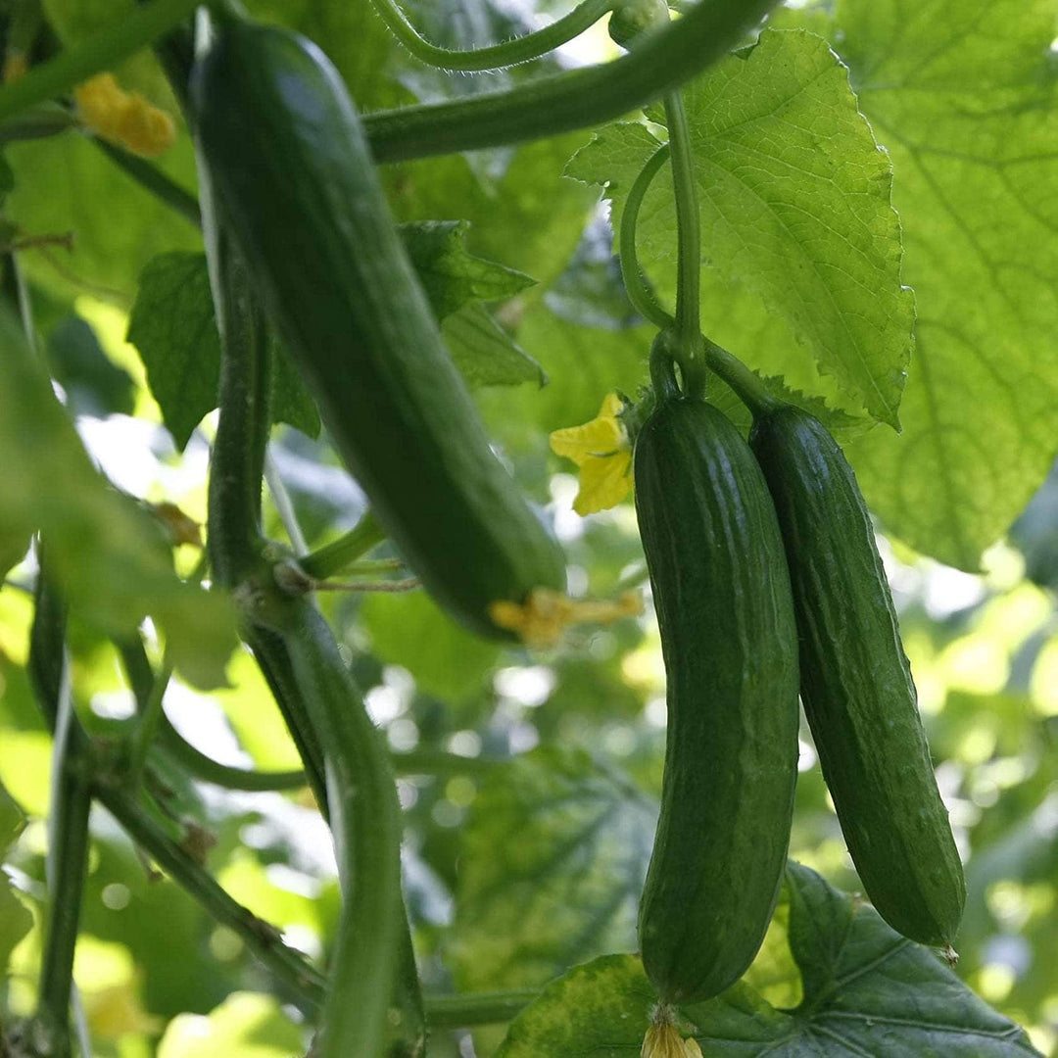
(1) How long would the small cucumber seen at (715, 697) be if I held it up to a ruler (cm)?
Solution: I'd put the small cucumber seen at (715, 697) at 15 centimeters.
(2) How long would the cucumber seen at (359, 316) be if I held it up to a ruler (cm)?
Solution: I'd put the cucumber seen at (359, 316) at 14 centimeters.
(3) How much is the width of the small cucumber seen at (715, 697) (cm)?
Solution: 3 centimeters wide.
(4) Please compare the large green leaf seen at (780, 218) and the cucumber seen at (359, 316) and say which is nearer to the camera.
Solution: Pretty sure it's the cucumber.
